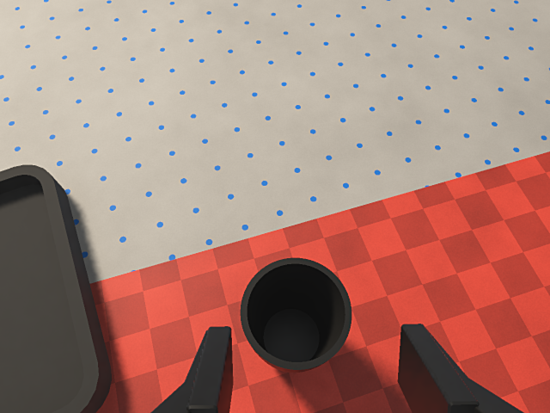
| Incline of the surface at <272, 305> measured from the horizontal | 84° |
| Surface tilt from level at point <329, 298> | 86° |
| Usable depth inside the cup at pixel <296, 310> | 6 cm |
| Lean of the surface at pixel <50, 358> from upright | 90° |
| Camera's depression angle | 63° |
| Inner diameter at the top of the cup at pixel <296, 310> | 4 cm |
